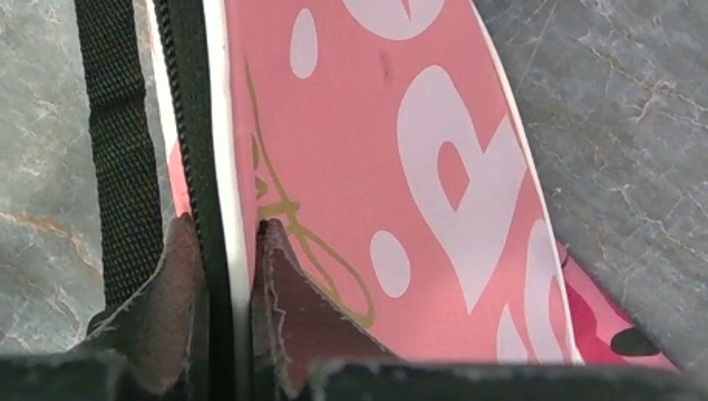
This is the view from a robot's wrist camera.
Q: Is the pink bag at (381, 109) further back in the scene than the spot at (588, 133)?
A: No
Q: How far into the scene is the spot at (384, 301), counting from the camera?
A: 0.182 meters
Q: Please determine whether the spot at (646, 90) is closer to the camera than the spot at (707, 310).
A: Yes
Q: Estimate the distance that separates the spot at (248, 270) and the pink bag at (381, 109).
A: 0.100 meters
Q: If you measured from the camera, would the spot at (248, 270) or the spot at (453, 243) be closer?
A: The spot at (248, 270)
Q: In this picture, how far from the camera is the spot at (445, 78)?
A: 0.244 meters
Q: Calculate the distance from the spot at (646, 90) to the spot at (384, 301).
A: 0.208 meters
